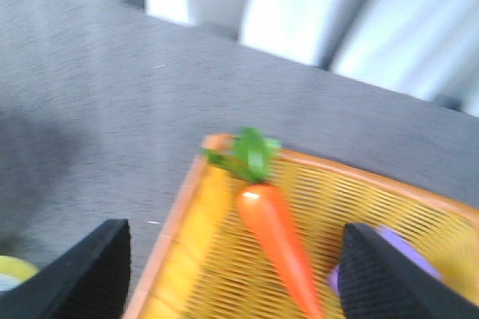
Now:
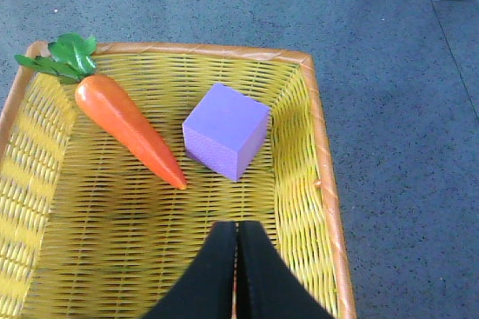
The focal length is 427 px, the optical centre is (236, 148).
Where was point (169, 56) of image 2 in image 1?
[339, 178]
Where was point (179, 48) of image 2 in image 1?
[354, 173]
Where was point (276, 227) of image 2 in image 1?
out of view
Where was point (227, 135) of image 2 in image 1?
hidden
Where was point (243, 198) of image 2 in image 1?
out of view
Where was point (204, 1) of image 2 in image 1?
[364, 99]
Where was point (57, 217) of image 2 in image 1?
[191, 317]
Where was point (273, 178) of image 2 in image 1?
out of view
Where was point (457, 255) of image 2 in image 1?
out of view
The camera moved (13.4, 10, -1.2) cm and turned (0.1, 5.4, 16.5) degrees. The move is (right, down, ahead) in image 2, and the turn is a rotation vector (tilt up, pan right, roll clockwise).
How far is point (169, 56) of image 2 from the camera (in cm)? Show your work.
In image 1: (339, 178)
Lens distortion: small
Without the rotation = (339, 178) rotated by (-0.1, -5.4, -16.5) degrees = (302, 154)
Disparity in x = 302 - 169 = 133 px
Pixels from centre = 302 - 236 = 66 px
Depth = (focal length * move right - pixels from centre * move ahead) / disparity = (427 * 13.4 - 66 * (-1.2)) / 133 = (5721.8 - (-79.2)) / 133 = 5801 / 133 = 43.6 cm
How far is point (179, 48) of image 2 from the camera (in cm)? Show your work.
In image 1: (354, 173)
Lens distortion: small
Without the rotation = (354, 173) rotated by (-0.1, -5.4, -16.5) degrees = (314, 145)
Disparity in x = 314 - 179 = 135 px
Pixels from centre = 314 - 236 = 78 px
Depth = (focal length * move right - pixels from centre * move ahead) / disparity = (427 * 13.4 - 78 * (-1.2)) / 135 = (5721.8 - (-93.6)) / 135 = 5815.4 / 135 = 43.1 cm
